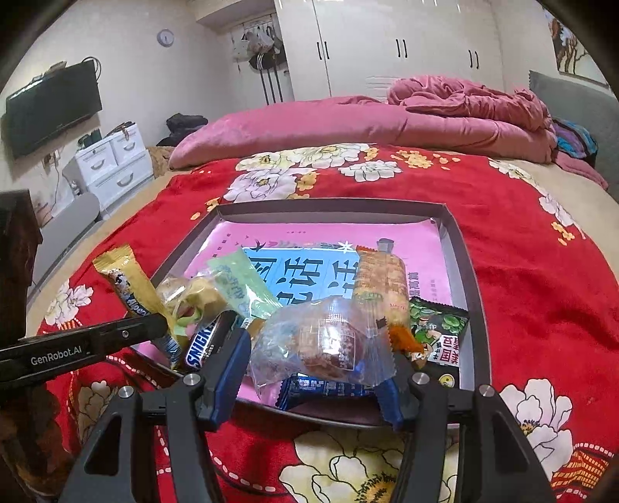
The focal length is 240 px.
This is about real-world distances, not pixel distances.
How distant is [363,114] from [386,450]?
0.687 m

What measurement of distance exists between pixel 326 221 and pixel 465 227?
169 mm

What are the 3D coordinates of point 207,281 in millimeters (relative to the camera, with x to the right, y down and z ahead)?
(-81, 9, 184)

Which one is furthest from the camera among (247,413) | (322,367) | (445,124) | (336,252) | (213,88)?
(213,88)

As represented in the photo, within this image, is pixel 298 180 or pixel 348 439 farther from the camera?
pixel 298 180

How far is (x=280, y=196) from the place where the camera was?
356mm

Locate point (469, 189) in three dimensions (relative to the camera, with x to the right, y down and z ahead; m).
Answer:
(0.240, -0.121, 0.276)

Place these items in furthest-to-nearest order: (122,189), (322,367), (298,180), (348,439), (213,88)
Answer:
(213,88) > (122,189) > (298,180) > (348,439) > (322,367)

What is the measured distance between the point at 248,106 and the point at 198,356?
3.535 meters

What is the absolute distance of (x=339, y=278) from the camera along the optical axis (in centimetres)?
21.6

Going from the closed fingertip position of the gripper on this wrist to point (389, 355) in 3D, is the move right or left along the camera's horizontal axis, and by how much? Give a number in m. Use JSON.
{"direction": "right", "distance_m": 0.031}

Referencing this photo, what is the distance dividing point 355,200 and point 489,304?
18.2 cm

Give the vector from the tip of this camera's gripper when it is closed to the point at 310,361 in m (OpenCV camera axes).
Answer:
(0.000, 0.001, -0.036)

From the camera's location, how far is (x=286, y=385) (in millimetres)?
135

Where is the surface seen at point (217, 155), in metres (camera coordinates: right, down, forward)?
(-0.271, -0.350, 0.621)

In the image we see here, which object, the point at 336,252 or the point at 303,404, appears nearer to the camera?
the point at 303,404

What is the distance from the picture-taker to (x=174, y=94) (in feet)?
5.259

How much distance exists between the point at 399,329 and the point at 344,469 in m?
0.092

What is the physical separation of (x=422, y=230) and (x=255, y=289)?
0.603 feet

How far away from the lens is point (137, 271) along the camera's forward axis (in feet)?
0.465

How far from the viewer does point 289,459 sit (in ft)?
0.373

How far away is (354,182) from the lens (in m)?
0.327

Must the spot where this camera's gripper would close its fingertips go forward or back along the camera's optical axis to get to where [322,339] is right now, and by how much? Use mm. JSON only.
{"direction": "back", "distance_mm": 33}

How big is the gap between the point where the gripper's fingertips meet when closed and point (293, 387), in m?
0.035

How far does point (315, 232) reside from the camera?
273 millimetres

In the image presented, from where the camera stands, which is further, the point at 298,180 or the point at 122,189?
the point at 122,189

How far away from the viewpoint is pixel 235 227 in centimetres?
30.8
